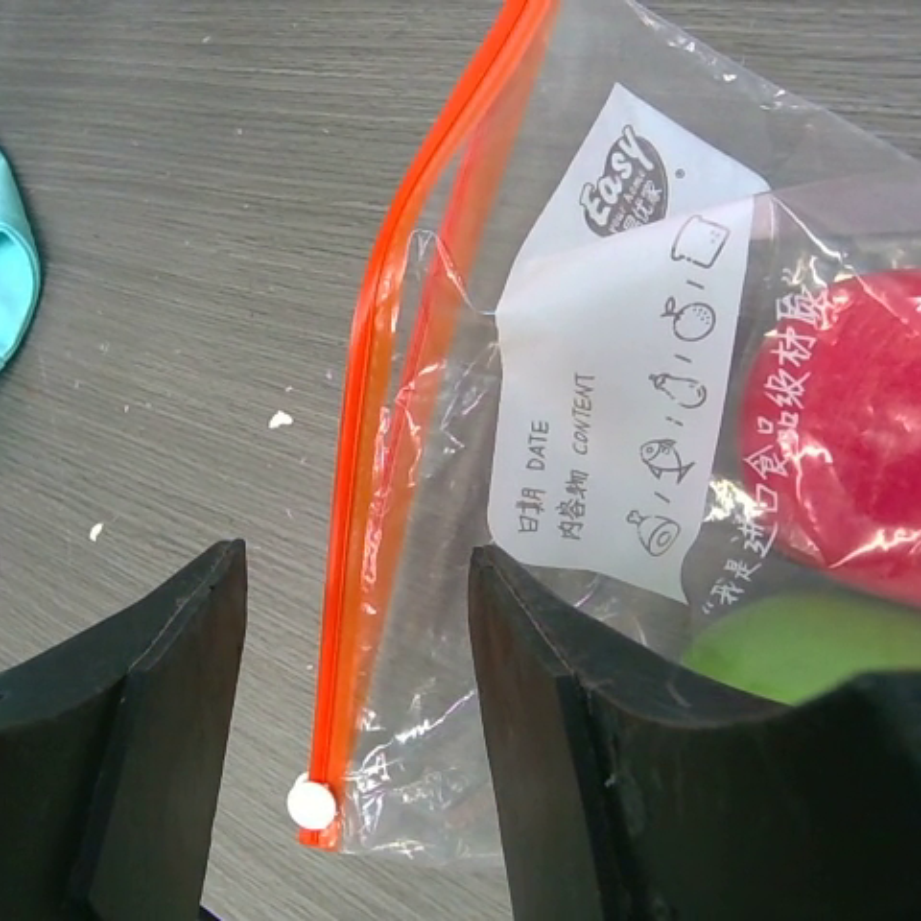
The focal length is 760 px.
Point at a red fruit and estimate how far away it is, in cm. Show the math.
Location: (881, 471)
Edges: (865, 277), (865, 588)
Size in pixels = 588 - 277 = 311 px
Physical size ~ 6.7 cm
Depth = focal length * physical size / size in pixels = 760 * 6.7 / 311 = 16.4 cm
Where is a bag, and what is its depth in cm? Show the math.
Location: (578, 235)
Edges: (347, 375), (838, 567)
Size in pixels = sqrt((838 - 347)**2 + (567 - 375)**2) = 527 px
Physical size ~ 12.0 cm
Depth = focal length * physical size / size in pixels = 760 * 12.0 / 527 = 17.3 cm
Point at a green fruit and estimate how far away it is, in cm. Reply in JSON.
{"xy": [783, 647], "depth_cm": 17.7}
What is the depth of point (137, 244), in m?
0.347
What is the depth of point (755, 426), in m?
0.167
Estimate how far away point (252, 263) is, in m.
0.316
